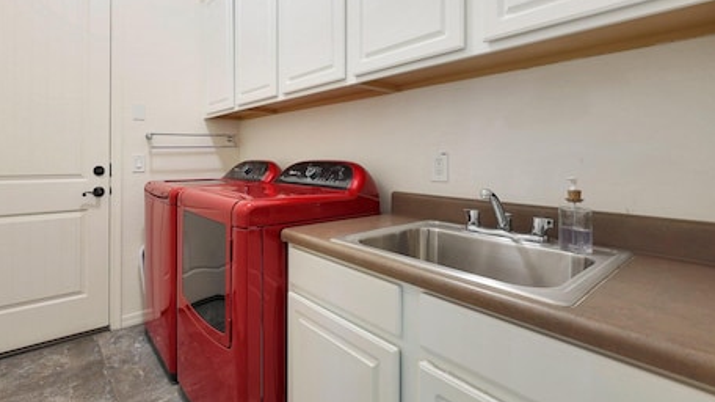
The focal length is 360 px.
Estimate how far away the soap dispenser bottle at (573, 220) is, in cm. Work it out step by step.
Edges: (575, 178), (575, 253)
Physical size: about 20.8 cm
Size in pixels = 253 - 178 = 75 px
Depth = focal length * physical size / size in pixels = 360 * 20.8 / 75 = 99.8 cm
